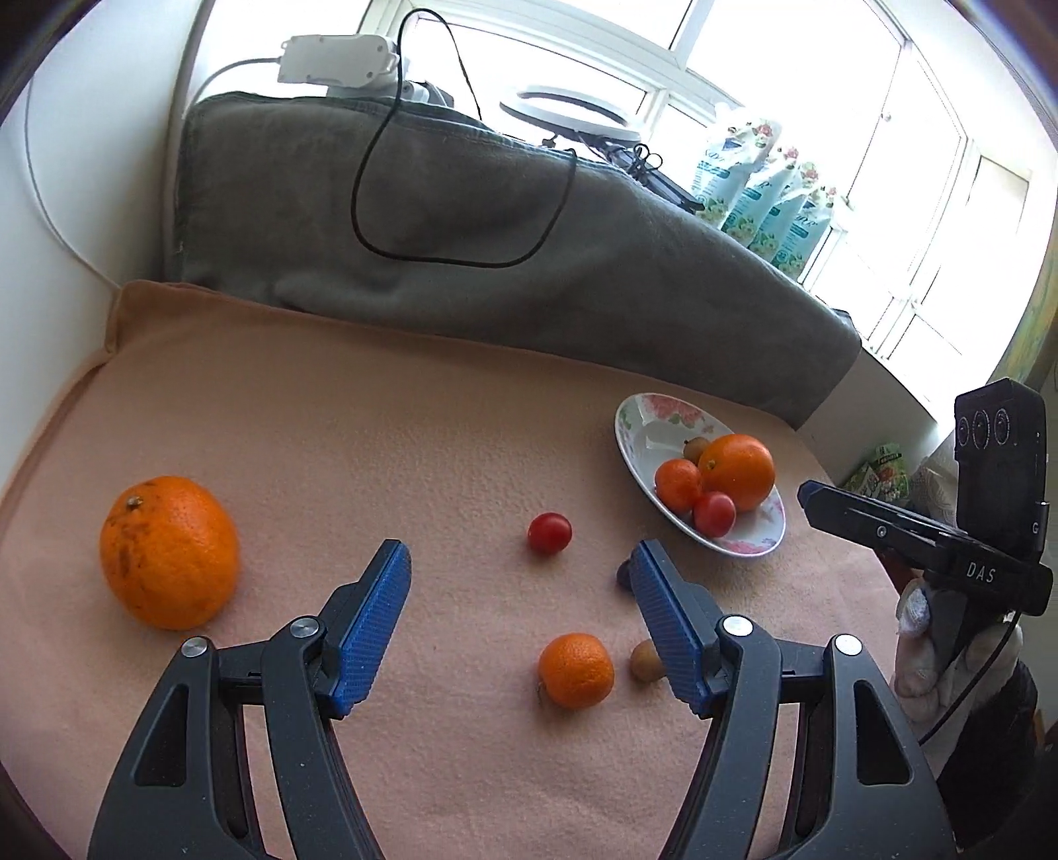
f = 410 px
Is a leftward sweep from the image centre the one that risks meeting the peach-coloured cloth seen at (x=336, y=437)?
yes
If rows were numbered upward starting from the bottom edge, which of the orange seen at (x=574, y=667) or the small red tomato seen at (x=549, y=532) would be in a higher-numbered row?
the small red tomato
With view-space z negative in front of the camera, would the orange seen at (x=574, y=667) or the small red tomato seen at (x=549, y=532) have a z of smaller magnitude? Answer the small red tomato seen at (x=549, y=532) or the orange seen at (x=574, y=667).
the orange
